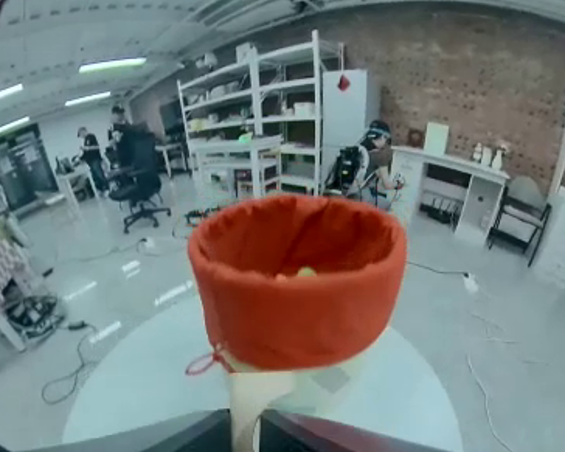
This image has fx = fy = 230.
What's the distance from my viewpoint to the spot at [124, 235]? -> 232.2 centimeters
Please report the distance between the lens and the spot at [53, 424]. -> 47.6 centimeters
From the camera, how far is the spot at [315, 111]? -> 275.5 centimeters
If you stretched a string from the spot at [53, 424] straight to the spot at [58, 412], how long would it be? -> 6.6 centimeters
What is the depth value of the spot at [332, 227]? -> 26.0 centimeters
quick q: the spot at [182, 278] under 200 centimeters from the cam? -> yes
